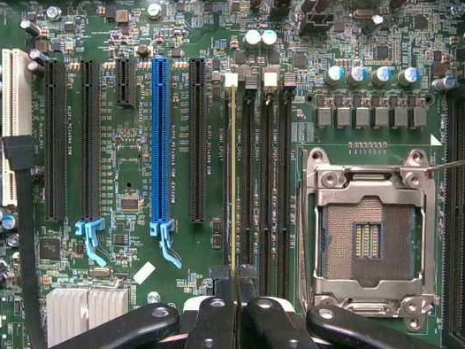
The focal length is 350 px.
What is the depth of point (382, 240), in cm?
19.3
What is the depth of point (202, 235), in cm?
20.0
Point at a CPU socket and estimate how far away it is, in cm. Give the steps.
Pixel: (370, 214)
Edges: (315, 239), (436, 239)
Apparent size = 436 - 315 = 121 px
Physical size: about 6.8 cm
Distance = focal length * physical size / apparent size = 350 * 6.8 / 121 = 19.7 cm
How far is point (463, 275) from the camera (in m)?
0.194
